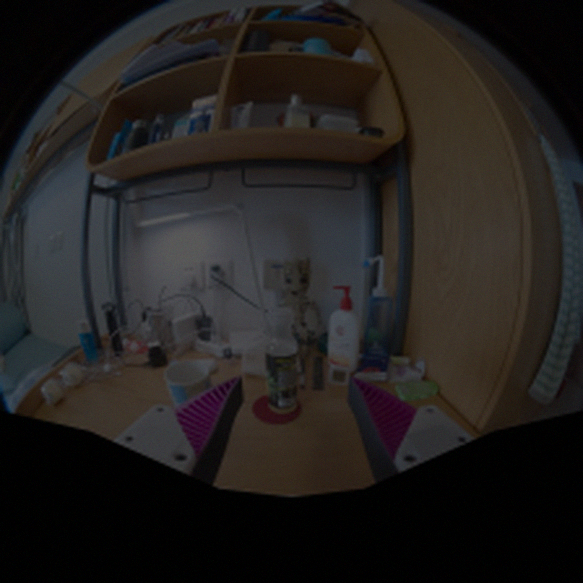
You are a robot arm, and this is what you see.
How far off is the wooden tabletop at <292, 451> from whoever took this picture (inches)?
10.5 inches
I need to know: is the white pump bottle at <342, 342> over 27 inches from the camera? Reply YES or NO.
NO
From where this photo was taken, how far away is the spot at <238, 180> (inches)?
24.3 inches
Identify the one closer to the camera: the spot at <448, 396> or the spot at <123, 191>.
the spot at <448, 396>
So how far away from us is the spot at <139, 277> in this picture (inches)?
25.5 inches
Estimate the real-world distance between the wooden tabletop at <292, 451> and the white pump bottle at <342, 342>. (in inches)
10.4 inches
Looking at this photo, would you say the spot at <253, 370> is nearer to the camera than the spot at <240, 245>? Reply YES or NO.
YES
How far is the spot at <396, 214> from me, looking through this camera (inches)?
21.1 inches
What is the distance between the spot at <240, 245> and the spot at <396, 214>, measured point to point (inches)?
17.8 inches
